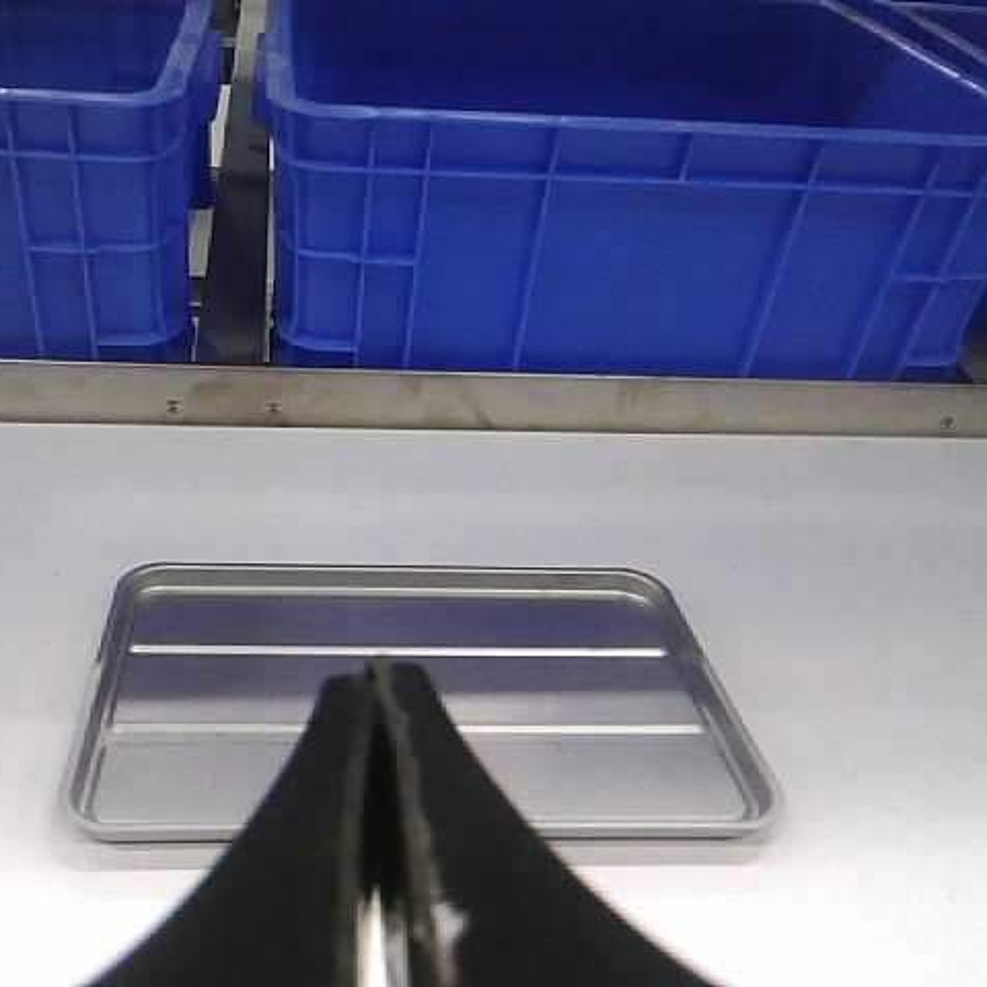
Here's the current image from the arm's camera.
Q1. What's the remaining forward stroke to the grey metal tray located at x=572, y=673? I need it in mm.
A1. Approx. 248 mm

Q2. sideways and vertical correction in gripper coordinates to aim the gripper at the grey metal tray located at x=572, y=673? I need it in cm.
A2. Right by 7.9 cm, down by 14.4 cm

